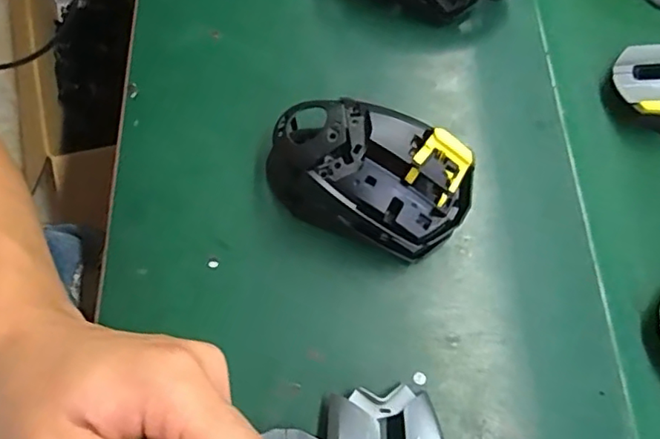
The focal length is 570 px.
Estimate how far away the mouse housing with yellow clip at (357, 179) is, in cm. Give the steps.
Opposite edges: (272, 133), (470, 208)
Real size ≈ 12.7 cm
Apparent size = √((470 − 272)² + (208 − 133)²) = 212 px
Depth = focal length × real size / apparent size = 570 × 12.7 / 212 = 34.1 cm
